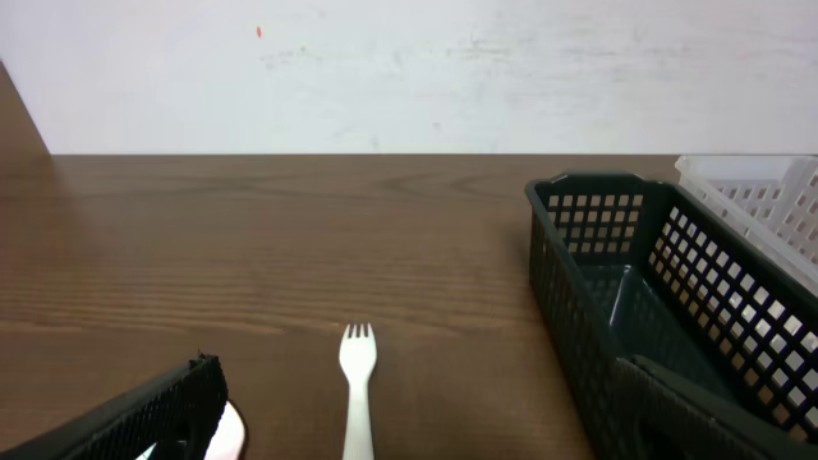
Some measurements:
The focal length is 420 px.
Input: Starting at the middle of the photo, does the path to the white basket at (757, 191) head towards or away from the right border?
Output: Towards
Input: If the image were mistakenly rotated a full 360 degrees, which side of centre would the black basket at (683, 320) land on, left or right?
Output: Right
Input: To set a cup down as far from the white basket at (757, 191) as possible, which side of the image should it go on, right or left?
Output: Left
